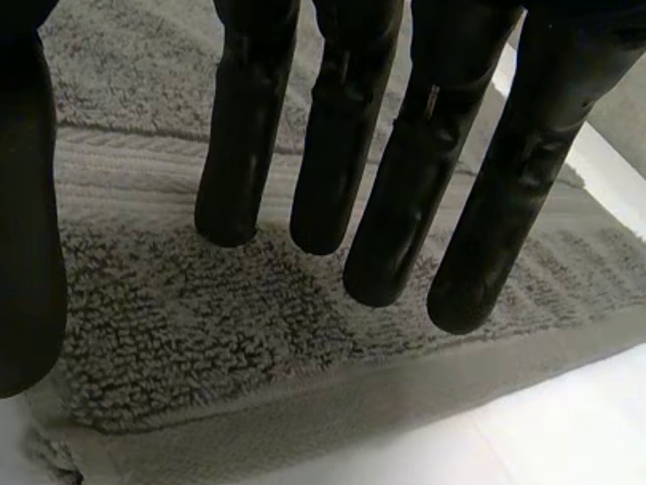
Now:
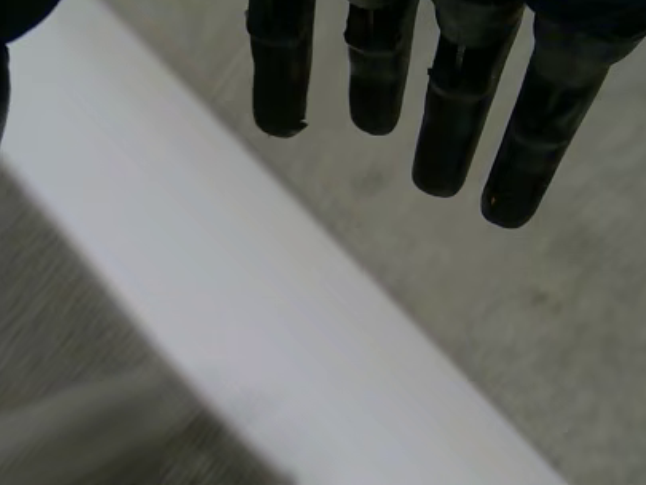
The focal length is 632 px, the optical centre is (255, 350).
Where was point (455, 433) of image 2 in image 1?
out of view
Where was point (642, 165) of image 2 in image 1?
out of view
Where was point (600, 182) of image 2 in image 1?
out of view
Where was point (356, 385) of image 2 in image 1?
out of view
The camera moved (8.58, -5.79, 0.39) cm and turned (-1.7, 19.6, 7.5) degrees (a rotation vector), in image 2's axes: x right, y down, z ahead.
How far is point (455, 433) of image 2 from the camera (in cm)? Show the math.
Same point in image 1: out of view, so can't triangulate
Estimated depth ≈ 51.6 cm
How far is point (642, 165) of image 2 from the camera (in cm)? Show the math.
Same point in image 1: out of view, so can't triangulate
Estimated depth ≈ 54.5 cm
